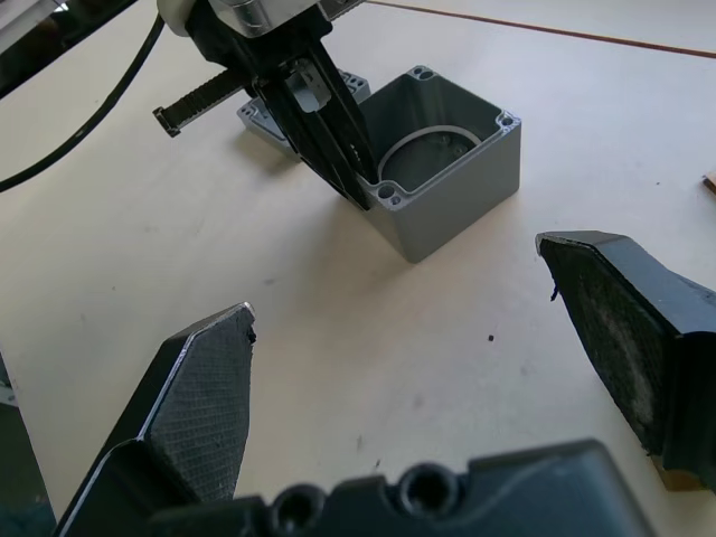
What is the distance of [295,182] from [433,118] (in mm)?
96

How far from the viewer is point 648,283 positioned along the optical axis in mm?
68

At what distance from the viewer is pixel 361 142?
0.653ft

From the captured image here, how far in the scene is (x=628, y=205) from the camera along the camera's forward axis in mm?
198

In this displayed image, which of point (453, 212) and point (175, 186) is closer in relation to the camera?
point (453, 212)

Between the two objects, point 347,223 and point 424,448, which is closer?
point 424,448

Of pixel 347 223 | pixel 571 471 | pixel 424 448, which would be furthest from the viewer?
pixel 347 223

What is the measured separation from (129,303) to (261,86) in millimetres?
166

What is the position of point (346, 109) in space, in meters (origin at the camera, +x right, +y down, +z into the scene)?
(-0.006, -0.069, 0.193)

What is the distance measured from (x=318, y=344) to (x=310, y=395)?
0.025 metres

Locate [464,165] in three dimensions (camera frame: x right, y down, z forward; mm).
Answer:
(46, -44, 189)

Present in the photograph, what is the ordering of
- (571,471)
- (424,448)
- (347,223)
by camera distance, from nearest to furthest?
(571,471) < (424,448) < (347,223)

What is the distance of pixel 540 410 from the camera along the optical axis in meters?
0.162

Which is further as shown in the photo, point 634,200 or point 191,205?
point 191,205

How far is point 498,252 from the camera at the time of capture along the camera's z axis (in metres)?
0.205

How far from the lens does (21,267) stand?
32.9 centimetres

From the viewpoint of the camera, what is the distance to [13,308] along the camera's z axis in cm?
30.7

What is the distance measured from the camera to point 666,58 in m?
0.246

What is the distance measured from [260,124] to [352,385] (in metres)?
0.205

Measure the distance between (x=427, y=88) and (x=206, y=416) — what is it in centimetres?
19.9

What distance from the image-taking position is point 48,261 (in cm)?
32.3

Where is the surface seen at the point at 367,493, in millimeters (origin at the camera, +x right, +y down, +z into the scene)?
(1, 29, 56)

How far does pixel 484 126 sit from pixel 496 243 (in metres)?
0.057
